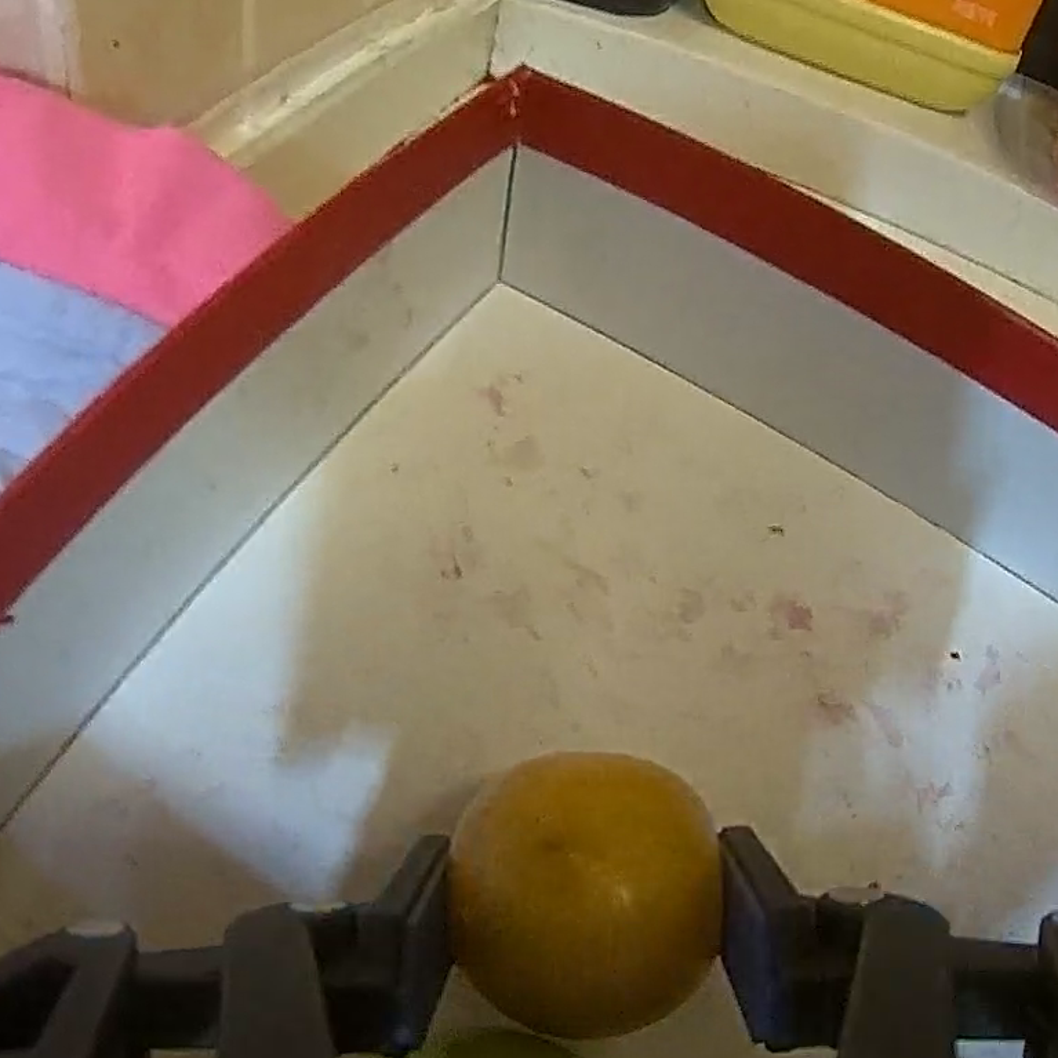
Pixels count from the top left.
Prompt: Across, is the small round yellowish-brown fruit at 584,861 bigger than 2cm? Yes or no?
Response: Yes

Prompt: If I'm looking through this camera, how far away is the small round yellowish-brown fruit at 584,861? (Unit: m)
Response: About 0.126m

